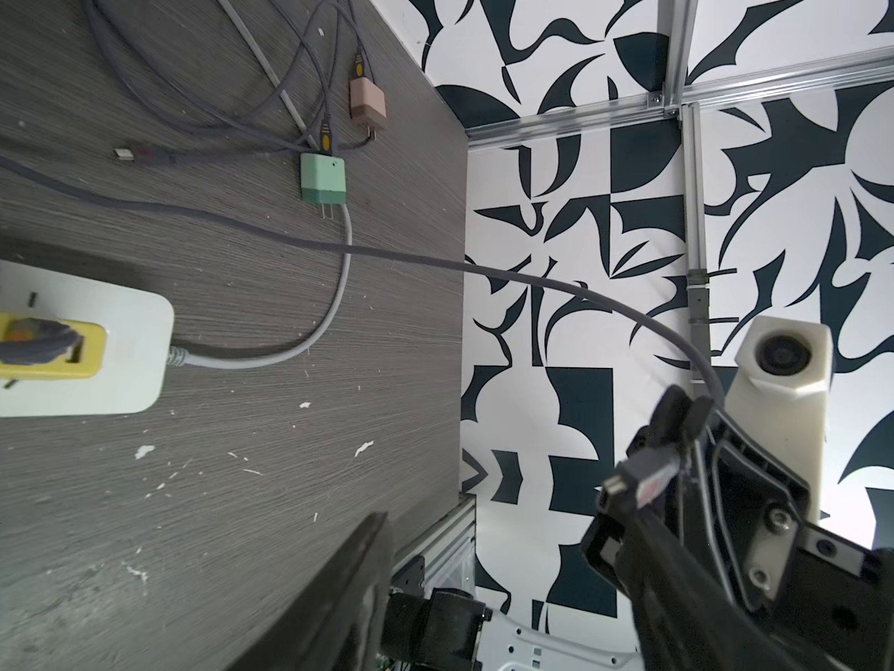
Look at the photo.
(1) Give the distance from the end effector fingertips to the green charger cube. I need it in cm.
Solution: ~40.0 cm
